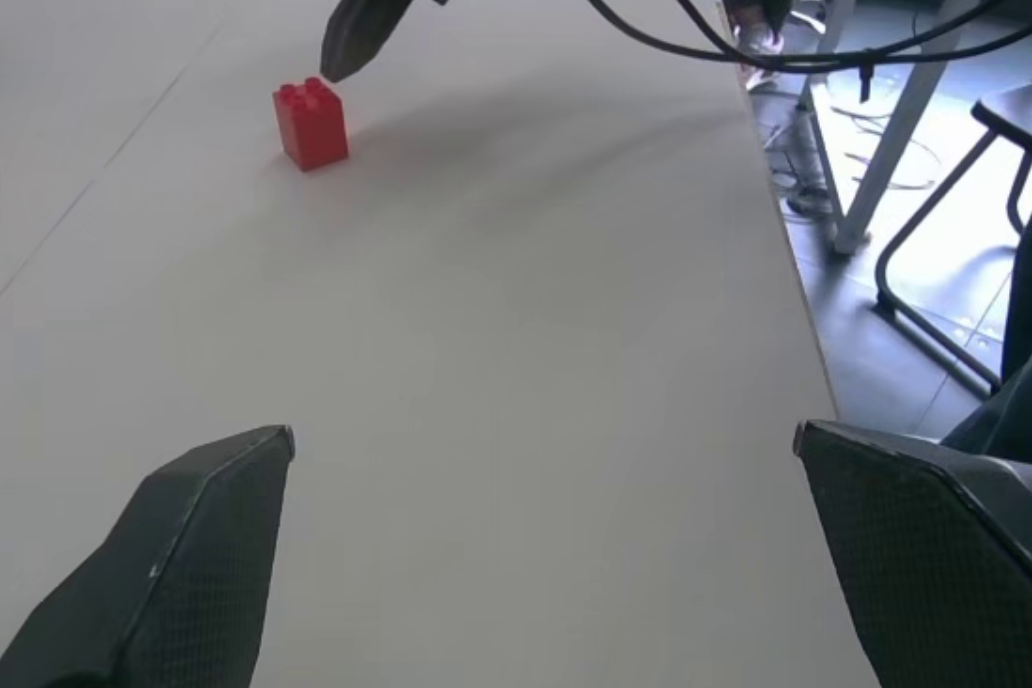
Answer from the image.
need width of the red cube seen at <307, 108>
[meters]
0.036
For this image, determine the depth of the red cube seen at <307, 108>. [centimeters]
41.6
